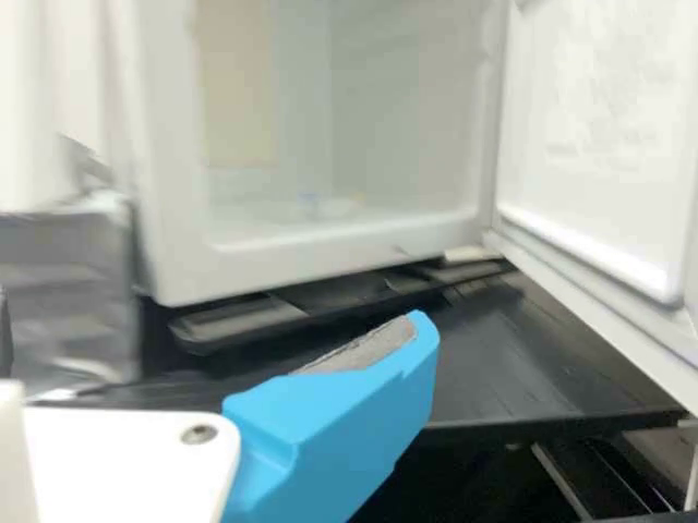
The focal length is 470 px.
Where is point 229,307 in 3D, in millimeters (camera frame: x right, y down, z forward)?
(-90, 34, 345)

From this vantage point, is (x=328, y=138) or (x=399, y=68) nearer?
(x=399, y=68)

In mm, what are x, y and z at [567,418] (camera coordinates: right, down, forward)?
(112, 83, 251)

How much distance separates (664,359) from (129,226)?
11.43 inches

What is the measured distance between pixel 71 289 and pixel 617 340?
0.989 ft

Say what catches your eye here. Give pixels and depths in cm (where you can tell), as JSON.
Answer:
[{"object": "petri dish", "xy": [327, 206]}, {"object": "incubator", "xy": [327, 241], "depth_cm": 37.4}]

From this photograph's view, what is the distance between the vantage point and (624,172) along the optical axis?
0.249 m

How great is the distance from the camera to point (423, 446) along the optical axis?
24.3cm

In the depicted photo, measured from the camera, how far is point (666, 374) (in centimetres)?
21.4

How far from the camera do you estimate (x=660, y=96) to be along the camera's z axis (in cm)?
22.1

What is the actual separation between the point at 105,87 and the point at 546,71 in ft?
1.007

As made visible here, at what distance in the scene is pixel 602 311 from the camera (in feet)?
0.871

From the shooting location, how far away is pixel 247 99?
592 mm

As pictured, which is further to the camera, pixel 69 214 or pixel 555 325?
pixel 555 325

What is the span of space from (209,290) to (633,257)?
0.252 meters

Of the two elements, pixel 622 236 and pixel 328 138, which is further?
pixel 328 138

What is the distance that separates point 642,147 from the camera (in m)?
0.234

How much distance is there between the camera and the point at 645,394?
0.888ft
